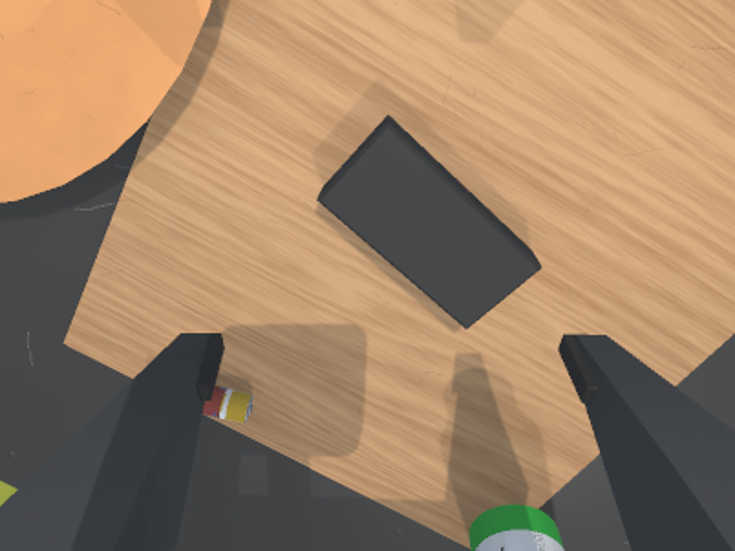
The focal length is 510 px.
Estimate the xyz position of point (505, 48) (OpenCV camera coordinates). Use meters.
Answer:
(0.048, -0.080, 0.182)

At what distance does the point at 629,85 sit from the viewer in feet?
0.609

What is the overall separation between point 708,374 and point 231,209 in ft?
0.727

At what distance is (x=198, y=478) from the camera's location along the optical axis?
28.6 cm

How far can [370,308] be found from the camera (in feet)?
0.756

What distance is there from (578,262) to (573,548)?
0.172 metres

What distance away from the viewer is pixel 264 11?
0.591 feet

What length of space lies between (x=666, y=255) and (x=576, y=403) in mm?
79

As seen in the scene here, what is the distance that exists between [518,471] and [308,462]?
107 millimetres

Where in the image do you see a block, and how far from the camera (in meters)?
(428, 224), 0.191 meters

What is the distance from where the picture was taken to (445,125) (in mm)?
195

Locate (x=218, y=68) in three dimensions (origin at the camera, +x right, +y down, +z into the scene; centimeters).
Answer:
(-5.6, -7.8, 18.9)

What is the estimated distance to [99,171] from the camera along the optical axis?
211 mm

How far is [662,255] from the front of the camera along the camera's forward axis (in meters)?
0.213

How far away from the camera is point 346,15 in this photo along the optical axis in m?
0.180
